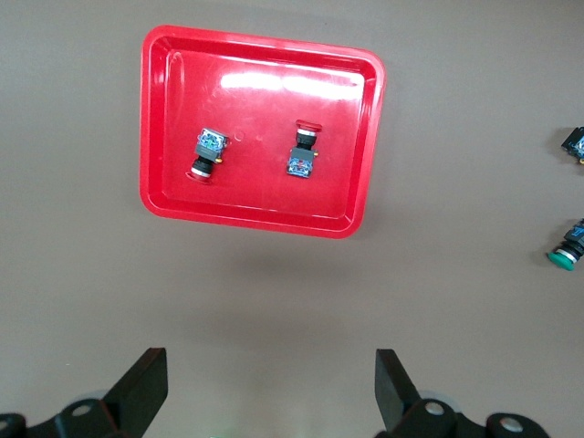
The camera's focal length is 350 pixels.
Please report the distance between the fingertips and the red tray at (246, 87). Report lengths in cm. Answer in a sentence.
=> The fingertips are 43.5 cm from the red tray.
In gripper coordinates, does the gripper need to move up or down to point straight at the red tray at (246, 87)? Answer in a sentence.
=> Go up.
